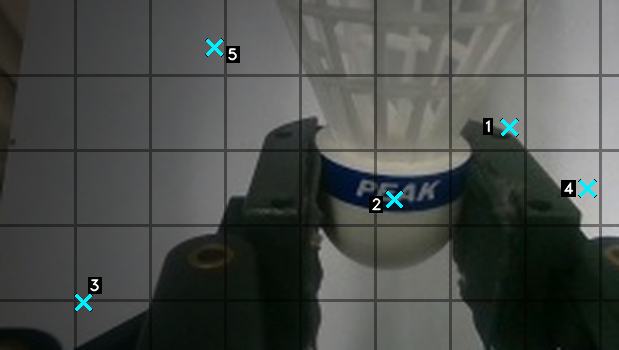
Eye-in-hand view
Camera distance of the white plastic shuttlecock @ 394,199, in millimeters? 82 mm.
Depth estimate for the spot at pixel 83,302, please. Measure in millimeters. 205 mm.
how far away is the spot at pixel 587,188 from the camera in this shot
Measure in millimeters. 229 mm.
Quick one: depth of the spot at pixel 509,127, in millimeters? 231 mm.
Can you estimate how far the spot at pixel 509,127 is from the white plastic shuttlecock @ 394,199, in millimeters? 167 mm.
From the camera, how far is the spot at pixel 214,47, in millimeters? 224 mm.
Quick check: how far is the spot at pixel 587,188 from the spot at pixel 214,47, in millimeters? 164 mm.
